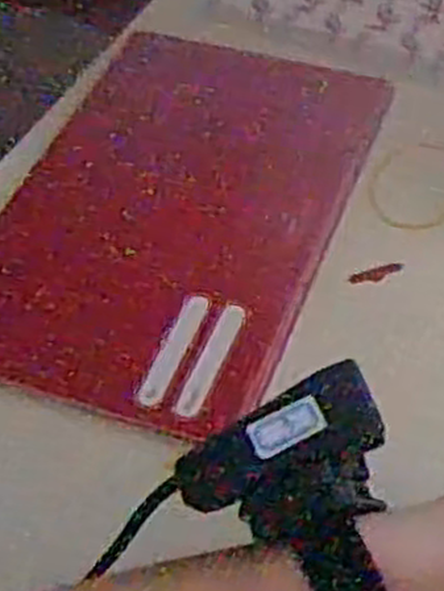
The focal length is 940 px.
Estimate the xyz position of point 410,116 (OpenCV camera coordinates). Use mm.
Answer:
(110, -105, 538)

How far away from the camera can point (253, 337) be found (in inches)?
18.20

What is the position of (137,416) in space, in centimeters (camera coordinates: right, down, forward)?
(-3.8, 5.5, 43.6)

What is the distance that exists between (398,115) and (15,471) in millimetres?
294

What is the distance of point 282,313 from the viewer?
1.540 feet

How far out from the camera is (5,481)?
398mm

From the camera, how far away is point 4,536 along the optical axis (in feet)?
1.30

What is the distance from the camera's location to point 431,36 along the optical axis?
56.8 centimetres

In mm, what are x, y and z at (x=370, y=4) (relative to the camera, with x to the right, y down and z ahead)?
(95, -188, 588)

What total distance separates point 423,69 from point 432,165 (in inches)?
2.98

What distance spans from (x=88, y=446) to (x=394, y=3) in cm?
34.6

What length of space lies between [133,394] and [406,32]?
0.29 m

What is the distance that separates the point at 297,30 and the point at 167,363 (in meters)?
0.24

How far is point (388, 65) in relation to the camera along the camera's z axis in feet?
1.84

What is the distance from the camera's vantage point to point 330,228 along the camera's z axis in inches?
19.55

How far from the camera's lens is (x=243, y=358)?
457mm

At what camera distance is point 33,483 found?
406mm

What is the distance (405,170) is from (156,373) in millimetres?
184
